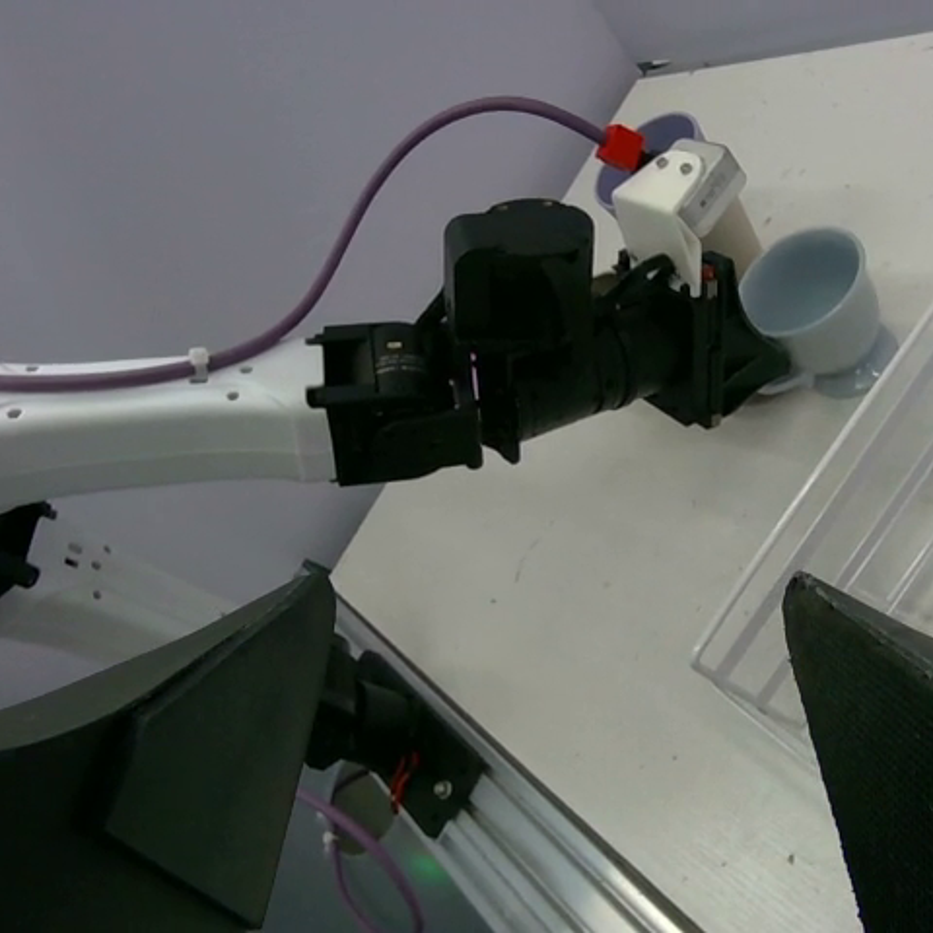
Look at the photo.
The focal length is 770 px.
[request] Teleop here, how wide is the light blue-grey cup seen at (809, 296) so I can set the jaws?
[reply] about 0.064 meters
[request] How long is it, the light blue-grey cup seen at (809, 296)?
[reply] about 0.112 meters
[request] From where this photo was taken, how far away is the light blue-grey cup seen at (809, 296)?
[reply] about 0.522 meters
